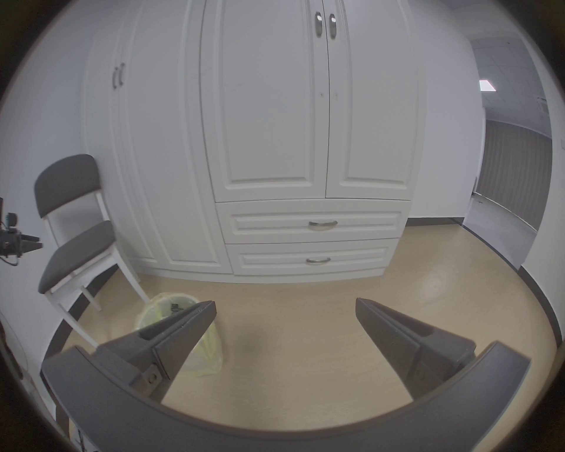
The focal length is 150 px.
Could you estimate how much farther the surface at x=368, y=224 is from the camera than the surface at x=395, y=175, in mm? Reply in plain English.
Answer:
102 millimetres.
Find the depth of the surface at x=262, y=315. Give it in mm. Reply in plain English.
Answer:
596 millimetres, roughly.
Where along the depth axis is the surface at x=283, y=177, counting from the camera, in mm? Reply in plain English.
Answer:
I'd say 489 millimetres.
